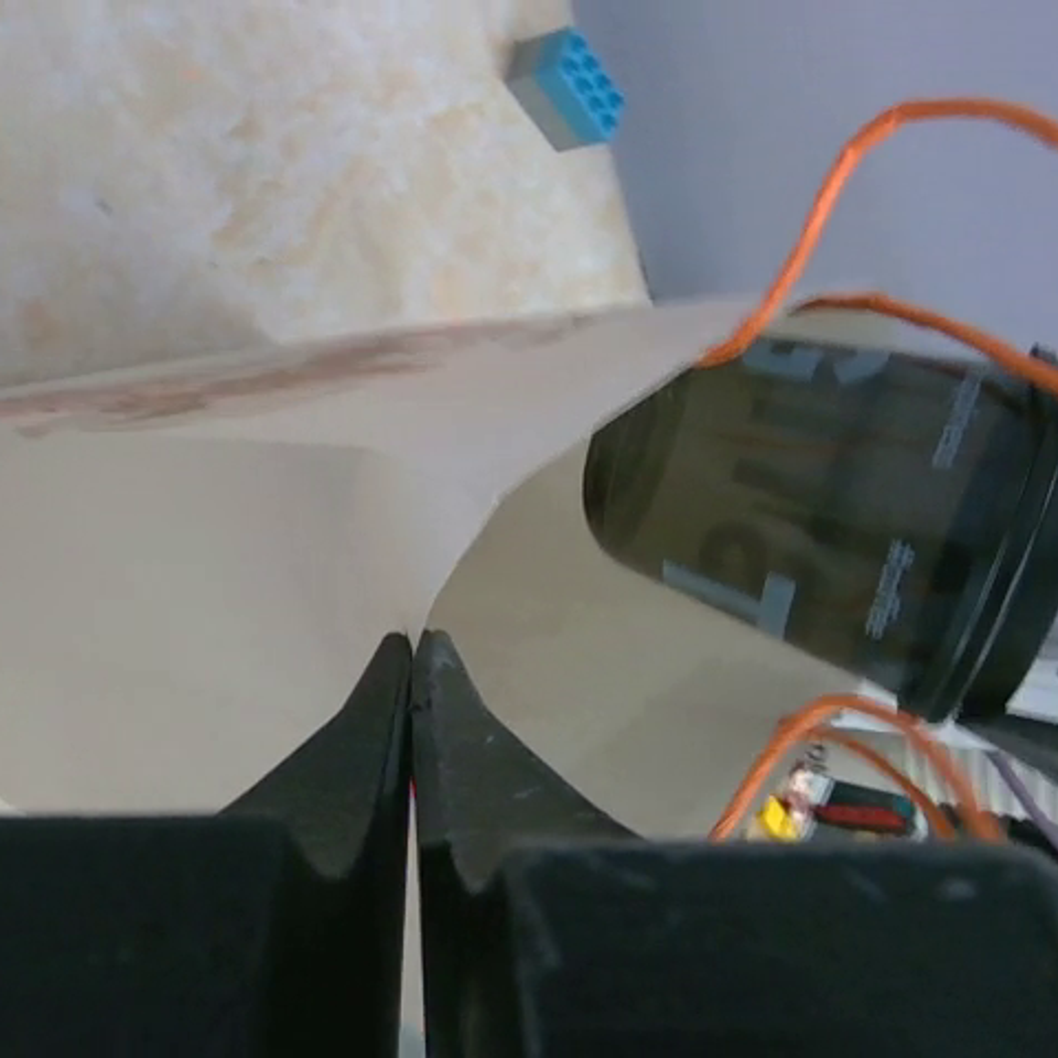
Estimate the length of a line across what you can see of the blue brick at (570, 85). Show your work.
Real span ≈ 4.9 cm
Endpoints: (530, 114), (600, 65)
Apparent span = √((600 - 530)² + (114 - 65)²) = 85 px
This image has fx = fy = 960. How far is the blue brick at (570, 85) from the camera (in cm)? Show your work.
Depth = focal length · real span / apparent span = 960 · 4.9 / 85 = 55.3 cm
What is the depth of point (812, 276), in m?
0.697
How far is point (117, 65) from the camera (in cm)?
38.2
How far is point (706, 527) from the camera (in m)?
0.231
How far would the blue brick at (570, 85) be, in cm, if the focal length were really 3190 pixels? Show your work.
Depth = focal length · real span / apparent span = 3190 · 4.9 / 85 = 183.9 cm
